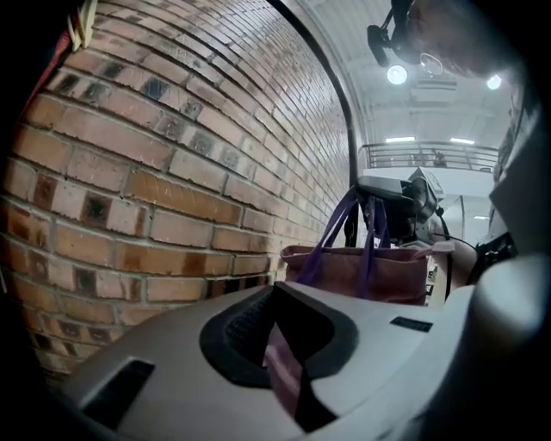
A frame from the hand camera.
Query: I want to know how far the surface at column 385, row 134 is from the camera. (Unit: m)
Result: 3.696 m.
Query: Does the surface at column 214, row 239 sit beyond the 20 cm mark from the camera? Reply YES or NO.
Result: YES.
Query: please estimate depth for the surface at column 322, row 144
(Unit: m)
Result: 0.711 m.
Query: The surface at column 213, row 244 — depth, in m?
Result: 0.274 m.
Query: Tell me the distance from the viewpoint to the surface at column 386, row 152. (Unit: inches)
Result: 122.1 in.
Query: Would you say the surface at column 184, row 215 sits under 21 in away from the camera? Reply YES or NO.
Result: YES.
